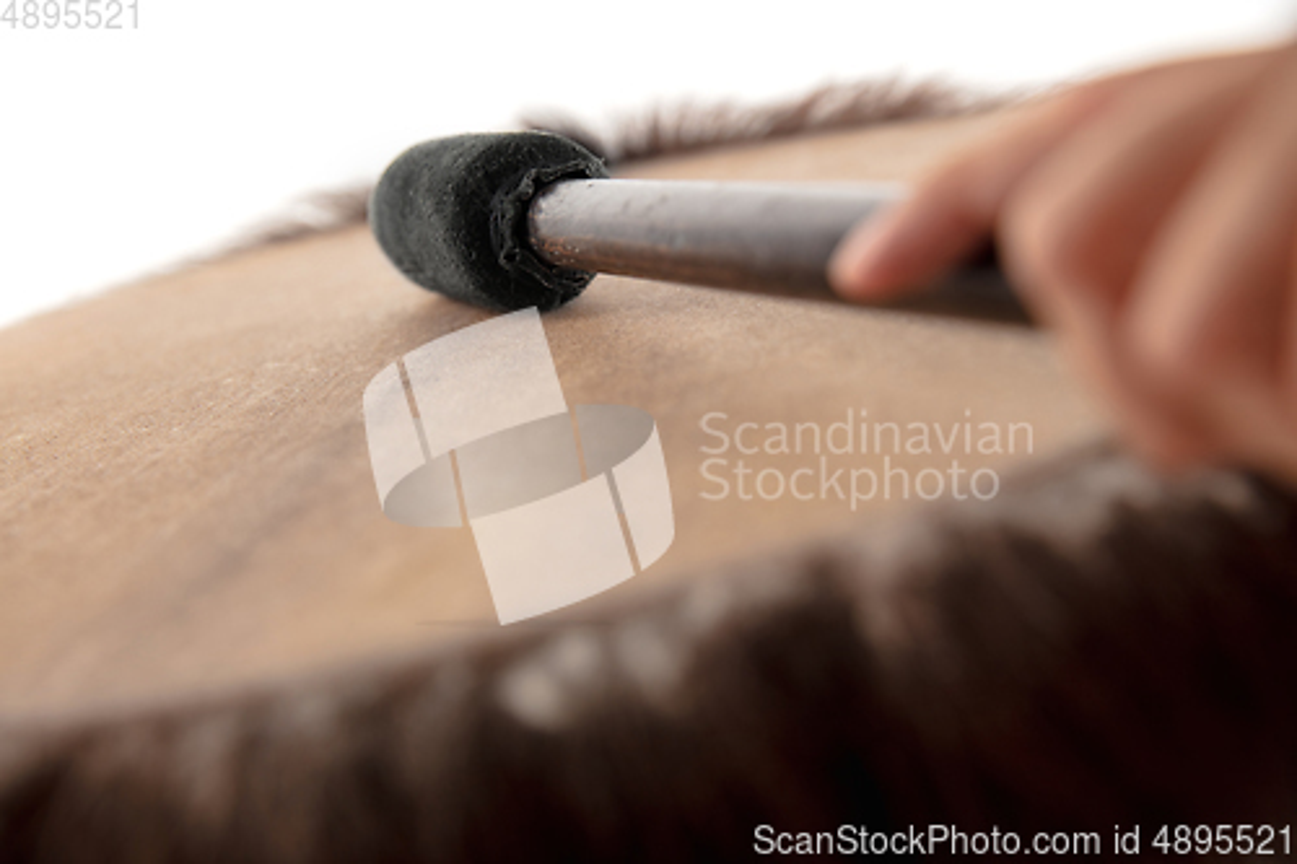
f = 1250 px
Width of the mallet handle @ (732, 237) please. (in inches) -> 0.8 inches.
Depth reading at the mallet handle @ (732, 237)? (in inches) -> 9.2 inches.
